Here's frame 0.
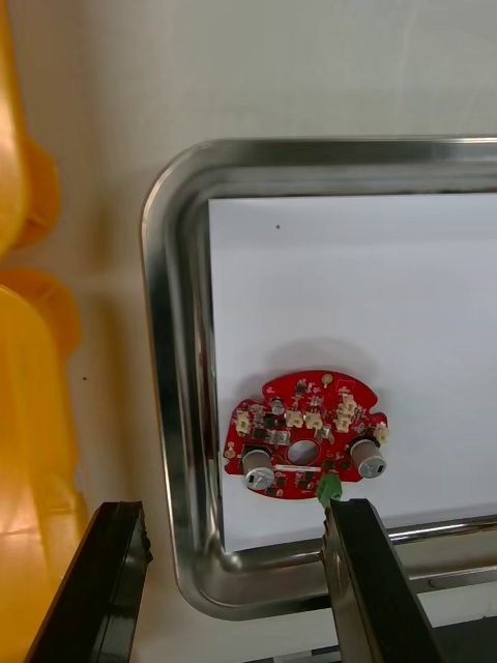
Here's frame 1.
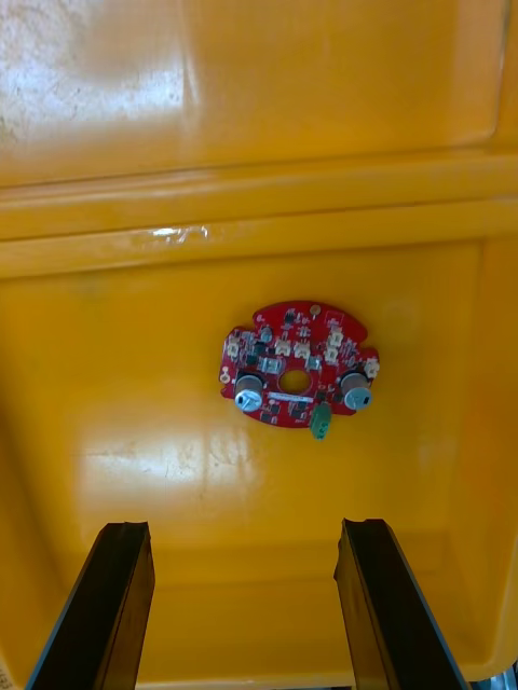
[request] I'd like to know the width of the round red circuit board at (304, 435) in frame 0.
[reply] Approximately 9 centimetres.
